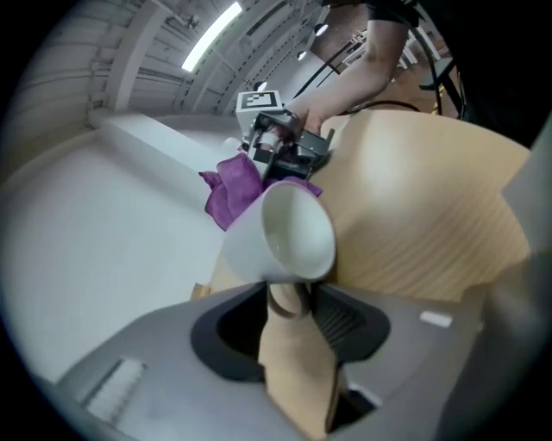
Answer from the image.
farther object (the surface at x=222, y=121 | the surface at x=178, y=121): the surface at x=222, y=121
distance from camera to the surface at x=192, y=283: 58.8 centimetres
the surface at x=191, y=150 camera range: 93.1 centimetres
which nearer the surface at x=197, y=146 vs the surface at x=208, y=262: the surface at x=208, y=262
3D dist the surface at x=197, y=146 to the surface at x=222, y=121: 250.7 centimetres
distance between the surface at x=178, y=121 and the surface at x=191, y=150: 143.8 centimetres
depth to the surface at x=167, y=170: 78.3 centimetres
